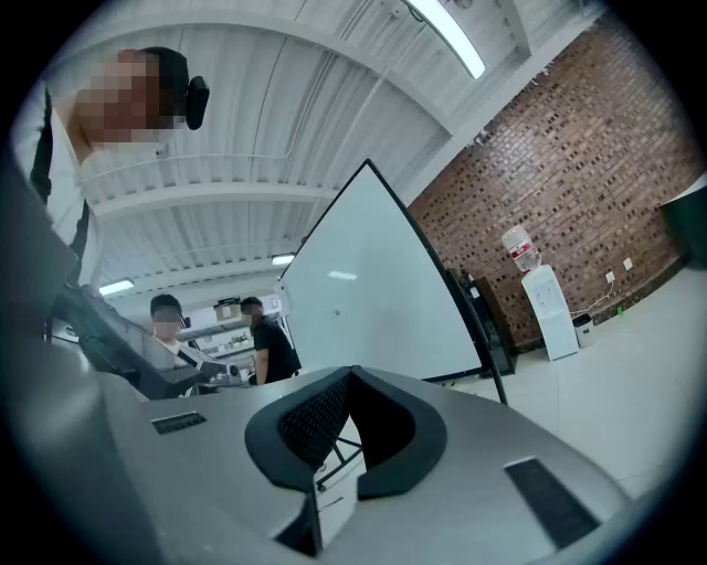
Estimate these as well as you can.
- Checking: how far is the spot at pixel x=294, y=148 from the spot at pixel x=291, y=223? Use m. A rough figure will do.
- About 1.27 m, straight-line.
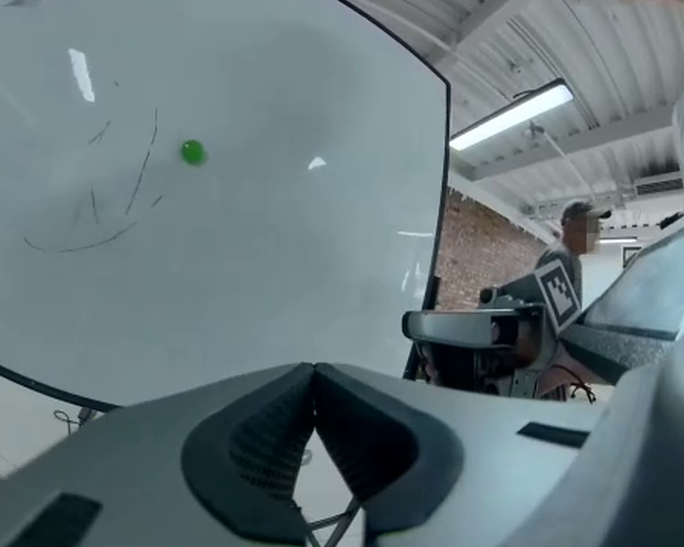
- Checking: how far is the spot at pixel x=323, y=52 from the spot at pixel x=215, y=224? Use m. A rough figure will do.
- About 0.41 m, straight-line.
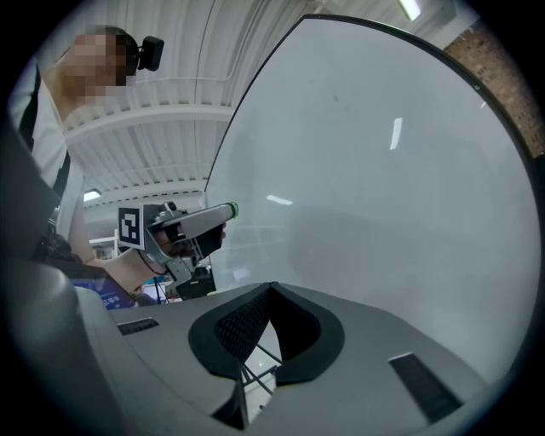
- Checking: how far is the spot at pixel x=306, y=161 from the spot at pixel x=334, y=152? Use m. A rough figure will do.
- About 0.05 m, straight-line.
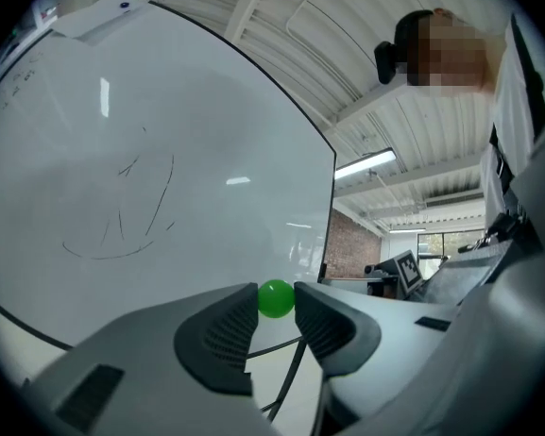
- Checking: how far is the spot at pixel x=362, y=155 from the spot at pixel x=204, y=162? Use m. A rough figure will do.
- About 2.58 m, straight-line.
